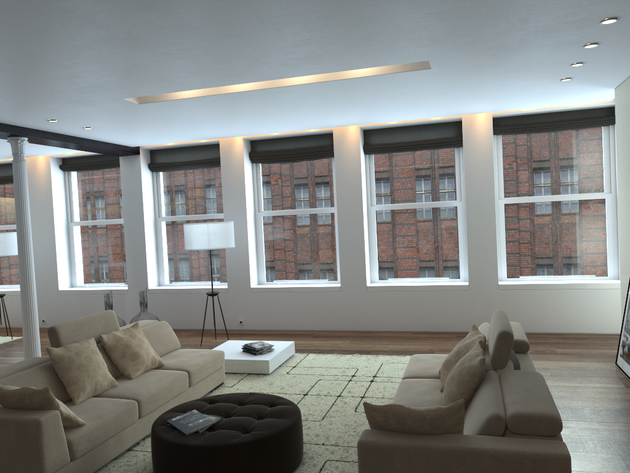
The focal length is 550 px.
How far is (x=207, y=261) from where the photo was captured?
9095 mm

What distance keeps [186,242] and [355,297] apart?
2.57m

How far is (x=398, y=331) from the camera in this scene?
795 cm

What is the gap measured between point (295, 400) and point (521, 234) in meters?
4.35

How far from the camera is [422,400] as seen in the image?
3879mm

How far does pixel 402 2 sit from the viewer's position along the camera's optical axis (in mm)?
3304

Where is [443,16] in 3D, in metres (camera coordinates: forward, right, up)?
(3.58, 0.85, 1.44)

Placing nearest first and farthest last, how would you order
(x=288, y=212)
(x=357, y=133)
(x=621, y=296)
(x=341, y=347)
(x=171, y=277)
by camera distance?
1. (x=621, y=296)
2. (x=341, y=347)
3. (x=357, y=133)
4. (x=288, y=212)
5. (x=171, y=277)

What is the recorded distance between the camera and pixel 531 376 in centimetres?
331

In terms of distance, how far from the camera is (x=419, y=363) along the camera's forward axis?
484cm

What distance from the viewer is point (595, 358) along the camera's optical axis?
6.09m

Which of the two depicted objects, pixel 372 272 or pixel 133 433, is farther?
pixel 372 272

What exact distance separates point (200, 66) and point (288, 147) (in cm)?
416

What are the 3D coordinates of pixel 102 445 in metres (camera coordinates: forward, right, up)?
(3.85, -1.50, -1.48)

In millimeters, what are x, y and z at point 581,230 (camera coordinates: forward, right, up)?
(7503, 3668, 89)

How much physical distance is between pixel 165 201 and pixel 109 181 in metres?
1.16

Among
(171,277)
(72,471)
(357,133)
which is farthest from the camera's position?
(171,277)

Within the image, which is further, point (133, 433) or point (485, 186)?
point (485, 186)

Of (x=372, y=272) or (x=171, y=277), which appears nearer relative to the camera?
(x=372, y=272)

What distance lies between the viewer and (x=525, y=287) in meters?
7.42

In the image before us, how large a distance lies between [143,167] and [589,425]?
7.39 metres

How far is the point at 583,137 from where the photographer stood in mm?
7478

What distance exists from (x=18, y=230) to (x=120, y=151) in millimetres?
2199
